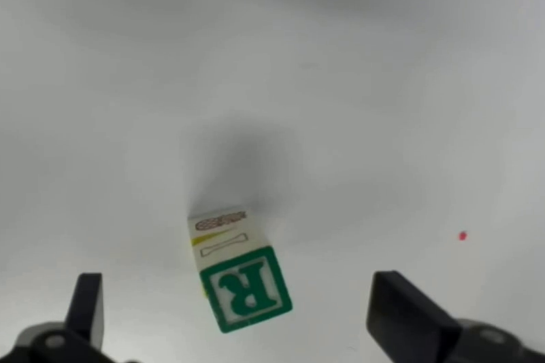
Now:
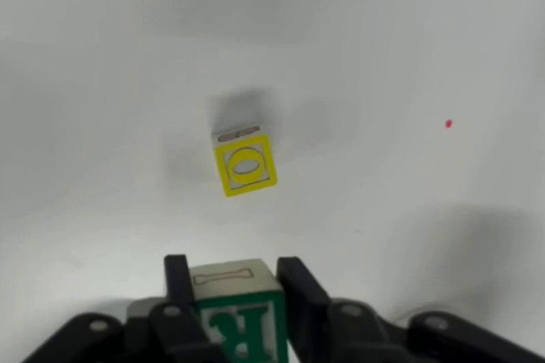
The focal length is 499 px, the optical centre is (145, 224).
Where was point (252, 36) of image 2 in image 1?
[244, 112]
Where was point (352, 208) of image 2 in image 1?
[342, 323]
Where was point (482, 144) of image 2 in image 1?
[495, 267]
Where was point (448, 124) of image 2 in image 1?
[462, 236]
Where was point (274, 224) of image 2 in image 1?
[249, 333]
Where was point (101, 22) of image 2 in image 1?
[67, 73]
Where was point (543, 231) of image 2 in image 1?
out of view
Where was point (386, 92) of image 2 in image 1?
[393, 195]
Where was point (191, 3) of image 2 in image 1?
[177, 65]
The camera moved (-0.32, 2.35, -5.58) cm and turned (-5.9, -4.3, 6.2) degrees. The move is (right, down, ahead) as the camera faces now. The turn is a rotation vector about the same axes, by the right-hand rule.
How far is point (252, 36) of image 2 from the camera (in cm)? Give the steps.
Match in image 1: (244, 112)
Lens distortion: small
Corrected for the turn = (244, 112) rotated by (5.9, 4.3, -6.2) degrees = (271, 41)
Parallax in x = 271 − 252 = 19 px
Pixels from centre = 271 − 145 = 126 px
Depth = (focal length × move right − pixels from centre × move ahead) ÷ parallax = (499 × (-0.32) − 126 × (-5.58)) ÷ 19 = (-159.68 − (-703.08)) ÷ 19 = 543.4 ÷ 19 = 28.6 cm
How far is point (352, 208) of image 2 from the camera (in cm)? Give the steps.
Match in image 1: (342, 323)
Lens distortion: small
Corrected for the turn = (342, 323) rotated by (5.9, 4.3, -6.2) degrees = (391, 249)
Parallax in y = 249 − 208 = 41 px
Pixels from centre = 249 − 224 = 25 px
Depth = (focal length × move down − pixels from centre × move ahead) ÷ parallax = (499 × 2.35 − 25 × (-5.58)) ÷ 41 = (1172.65 − (-139.5)) ÷ 41 = 1312.15 ÷ 41 = 32.0 cm
